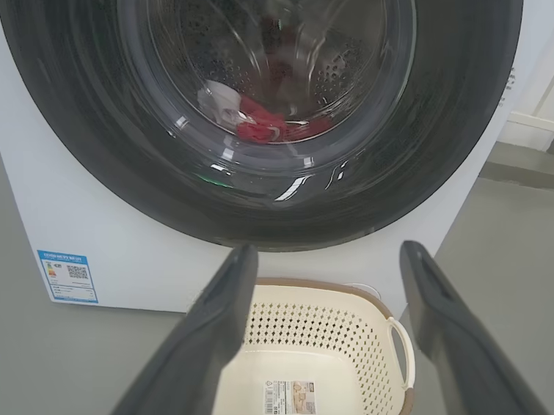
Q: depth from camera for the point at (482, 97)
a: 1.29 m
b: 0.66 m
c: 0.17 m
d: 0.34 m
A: d
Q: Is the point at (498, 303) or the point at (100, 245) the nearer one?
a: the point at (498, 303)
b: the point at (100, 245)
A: b
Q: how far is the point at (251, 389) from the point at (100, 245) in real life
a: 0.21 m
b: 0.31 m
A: b
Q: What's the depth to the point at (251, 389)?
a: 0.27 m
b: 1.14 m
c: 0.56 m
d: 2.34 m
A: c
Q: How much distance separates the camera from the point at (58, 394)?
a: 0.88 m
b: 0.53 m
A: b
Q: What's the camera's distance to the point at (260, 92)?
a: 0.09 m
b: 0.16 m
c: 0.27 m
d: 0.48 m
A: d
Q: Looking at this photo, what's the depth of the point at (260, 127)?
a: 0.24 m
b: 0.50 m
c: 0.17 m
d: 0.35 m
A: b
